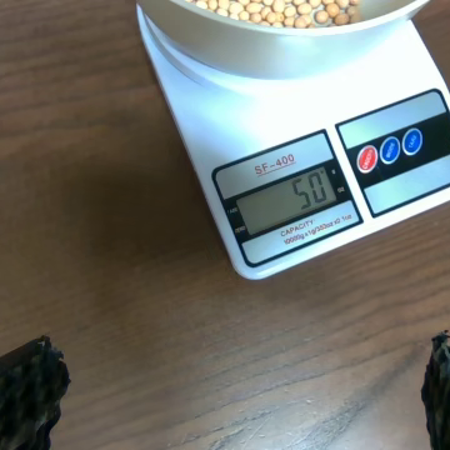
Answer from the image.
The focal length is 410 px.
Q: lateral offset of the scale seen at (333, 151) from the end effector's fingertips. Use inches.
Right by 1.8 inches

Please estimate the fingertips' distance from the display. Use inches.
About 5.3 inches

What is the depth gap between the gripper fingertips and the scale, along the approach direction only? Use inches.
About 5.7 inches

